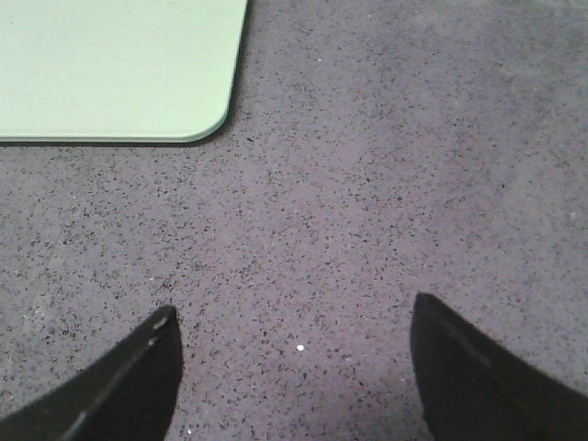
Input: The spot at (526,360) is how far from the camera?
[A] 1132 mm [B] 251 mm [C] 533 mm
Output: [B]
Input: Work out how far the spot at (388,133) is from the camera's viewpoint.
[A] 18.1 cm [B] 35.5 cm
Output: [B]
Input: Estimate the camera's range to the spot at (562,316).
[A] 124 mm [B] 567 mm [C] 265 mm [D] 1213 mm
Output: [C]
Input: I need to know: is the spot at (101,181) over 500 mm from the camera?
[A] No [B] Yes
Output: [A]
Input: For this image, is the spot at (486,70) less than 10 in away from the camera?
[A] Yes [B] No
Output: [B]
